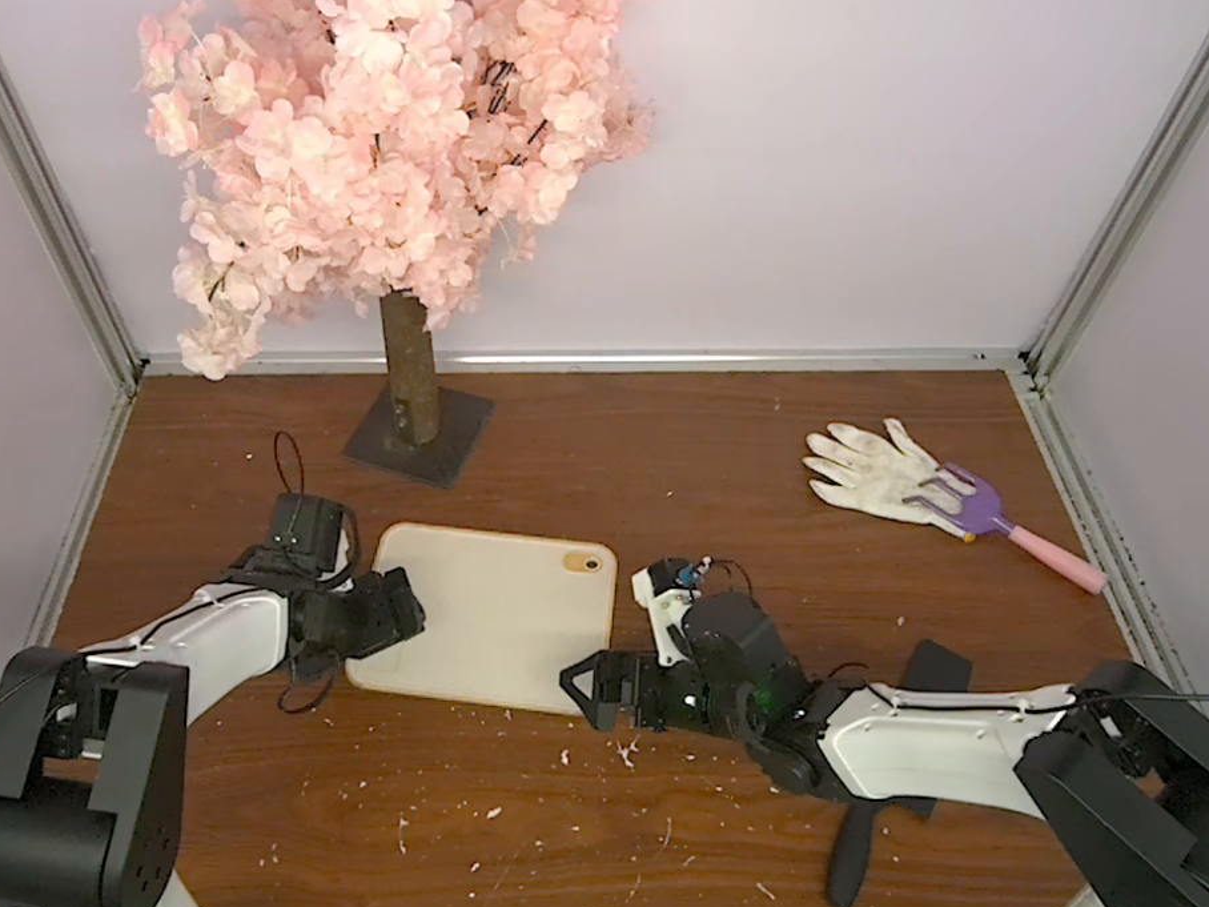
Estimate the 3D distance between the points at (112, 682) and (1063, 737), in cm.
49.6
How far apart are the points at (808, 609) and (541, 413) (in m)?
0.394
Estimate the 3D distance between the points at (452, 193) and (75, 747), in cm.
48.4
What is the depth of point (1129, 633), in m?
1.006
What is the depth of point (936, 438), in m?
1.150
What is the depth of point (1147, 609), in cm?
106.4
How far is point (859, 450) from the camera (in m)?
1.139
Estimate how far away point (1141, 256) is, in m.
1.087
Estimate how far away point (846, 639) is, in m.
0.988
